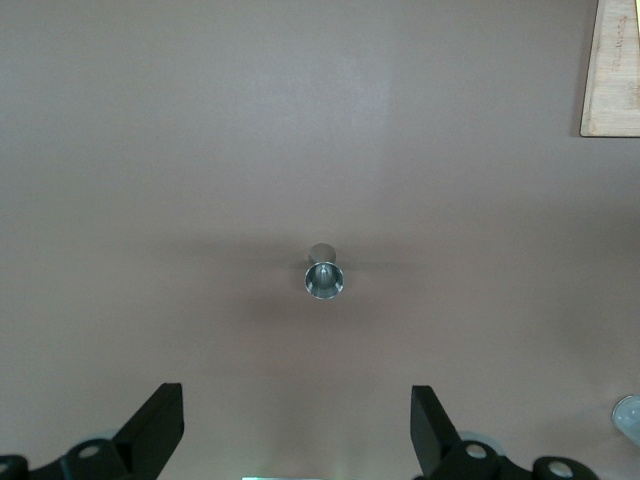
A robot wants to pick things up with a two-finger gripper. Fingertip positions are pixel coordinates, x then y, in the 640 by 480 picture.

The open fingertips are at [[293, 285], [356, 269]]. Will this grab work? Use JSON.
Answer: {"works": true}

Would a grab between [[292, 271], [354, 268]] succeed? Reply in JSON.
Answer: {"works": true}

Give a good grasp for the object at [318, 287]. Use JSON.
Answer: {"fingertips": [[298, 277], [349, 269]]}

